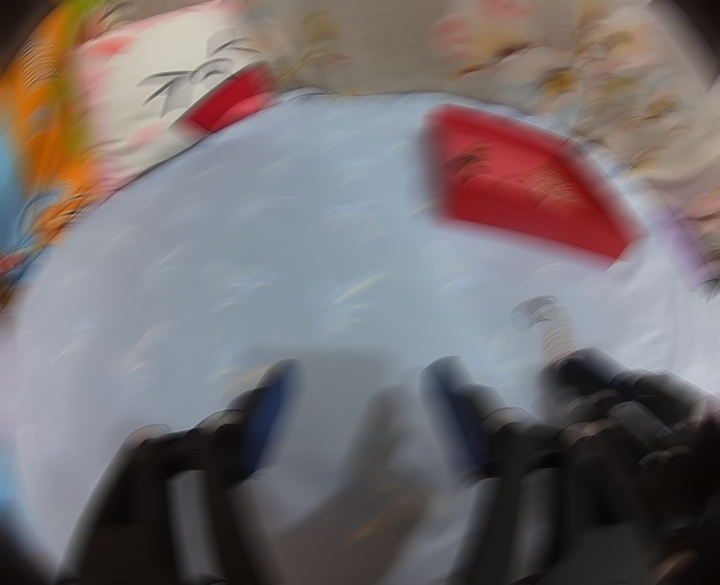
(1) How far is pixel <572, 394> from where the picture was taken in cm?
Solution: I'd estimate 12.5 centimeters.
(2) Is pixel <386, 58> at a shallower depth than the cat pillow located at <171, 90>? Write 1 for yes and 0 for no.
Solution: 0
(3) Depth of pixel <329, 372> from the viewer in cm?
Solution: 15.0 centimeters from the camera.
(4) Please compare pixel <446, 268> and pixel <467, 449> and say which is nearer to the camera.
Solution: Pixel <467, 449> is nearer.
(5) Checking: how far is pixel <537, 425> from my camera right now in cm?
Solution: It's roughly 13.0 centimeters from the lens.
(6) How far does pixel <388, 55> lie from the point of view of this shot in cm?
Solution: 38.2 centimeters from the camera.
